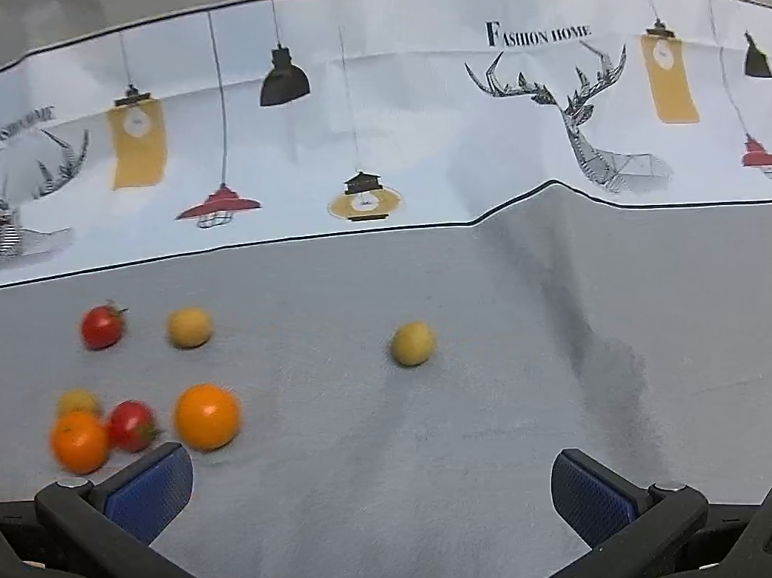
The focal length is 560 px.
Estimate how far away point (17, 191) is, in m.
0.532
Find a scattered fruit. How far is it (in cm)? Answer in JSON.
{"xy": [207, 417], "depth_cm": 29.8}
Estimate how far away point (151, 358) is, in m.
0.367
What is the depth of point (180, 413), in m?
0.301
